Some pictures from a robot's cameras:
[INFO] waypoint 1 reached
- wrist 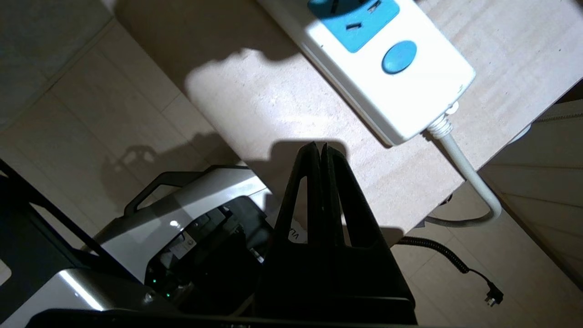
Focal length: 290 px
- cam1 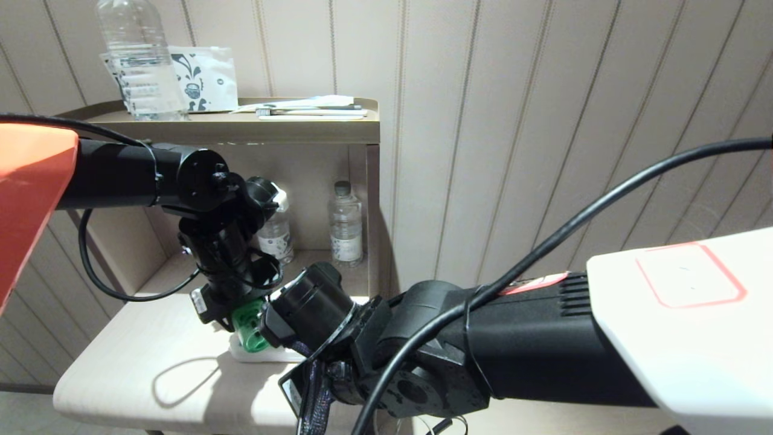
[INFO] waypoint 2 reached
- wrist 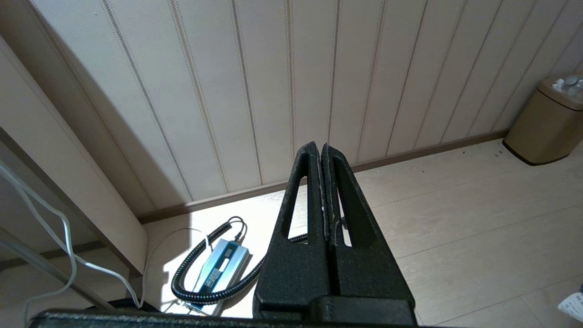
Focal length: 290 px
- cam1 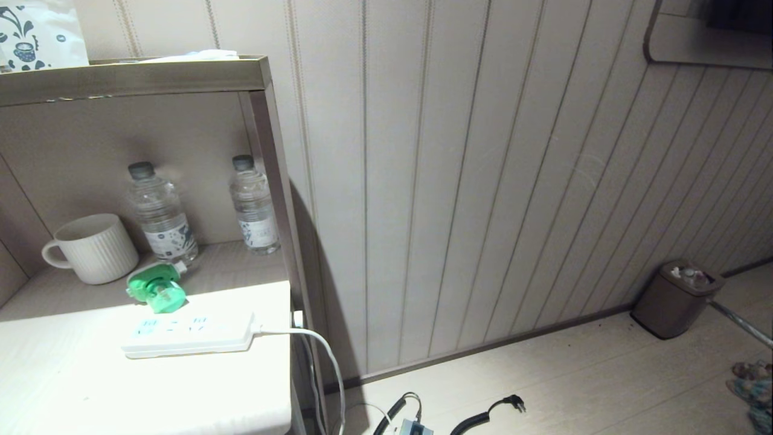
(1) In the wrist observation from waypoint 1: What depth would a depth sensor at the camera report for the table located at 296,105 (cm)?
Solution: 18.8 cm
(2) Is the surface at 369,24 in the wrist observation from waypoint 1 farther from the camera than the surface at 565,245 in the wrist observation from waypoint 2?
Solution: Nope
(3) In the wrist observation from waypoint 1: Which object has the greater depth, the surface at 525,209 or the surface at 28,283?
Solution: The surface at 525,209
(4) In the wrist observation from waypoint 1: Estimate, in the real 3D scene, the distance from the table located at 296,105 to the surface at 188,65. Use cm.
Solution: 7.5 cm
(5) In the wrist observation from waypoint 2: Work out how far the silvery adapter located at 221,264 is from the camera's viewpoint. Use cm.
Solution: 79.4 cm
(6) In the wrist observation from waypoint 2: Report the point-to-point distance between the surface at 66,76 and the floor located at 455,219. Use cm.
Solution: 105.9 cm
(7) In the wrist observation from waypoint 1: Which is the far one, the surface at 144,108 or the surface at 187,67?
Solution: The surface at 144,108
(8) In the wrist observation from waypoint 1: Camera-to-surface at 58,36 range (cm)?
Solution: 92.7 cm
